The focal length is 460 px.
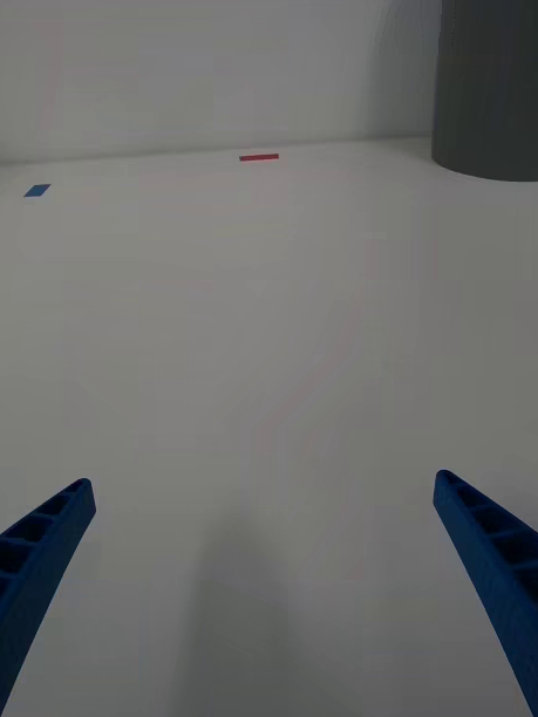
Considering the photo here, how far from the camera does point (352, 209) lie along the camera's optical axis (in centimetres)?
41.1

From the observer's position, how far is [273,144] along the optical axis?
0.560m

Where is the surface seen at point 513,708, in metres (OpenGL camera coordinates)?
(0.072, -0.103, -0.136)

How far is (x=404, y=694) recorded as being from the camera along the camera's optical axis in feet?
0.457

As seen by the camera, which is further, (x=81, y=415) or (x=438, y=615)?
(x=81, y=415)

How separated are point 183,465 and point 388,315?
0.513 ft

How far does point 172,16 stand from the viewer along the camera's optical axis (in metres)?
0.475

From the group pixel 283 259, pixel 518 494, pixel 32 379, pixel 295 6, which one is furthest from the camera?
pixel 295 6

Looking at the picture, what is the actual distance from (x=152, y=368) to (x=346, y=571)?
15.0 cm

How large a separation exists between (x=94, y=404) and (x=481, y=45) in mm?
433

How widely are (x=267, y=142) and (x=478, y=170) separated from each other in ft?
0.812

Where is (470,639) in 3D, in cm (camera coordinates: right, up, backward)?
(6.6, -9.2, -14.9)

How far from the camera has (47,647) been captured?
0.507 feet

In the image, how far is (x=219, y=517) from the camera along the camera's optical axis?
188mm

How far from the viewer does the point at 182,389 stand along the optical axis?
0.247 meters

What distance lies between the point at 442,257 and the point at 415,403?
0.510 feet

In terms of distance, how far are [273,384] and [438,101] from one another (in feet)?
1.316

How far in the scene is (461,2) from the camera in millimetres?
398

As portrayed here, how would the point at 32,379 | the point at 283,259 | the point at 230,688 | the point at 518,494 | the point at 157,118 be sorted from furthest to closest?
the point at 157,118
the point at 283,259
the point at 32,379
the point at 518,494
the point at 230,688

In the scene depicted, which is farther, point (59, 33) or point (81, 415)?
point (59, 33)

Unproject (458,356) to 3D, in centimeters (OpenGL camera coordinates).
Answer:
(10.5, 0.1, -25.4)

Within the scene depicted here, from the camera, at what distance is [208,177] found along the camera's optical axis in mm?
492

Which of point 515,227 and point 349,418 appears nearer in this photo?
point 349,418
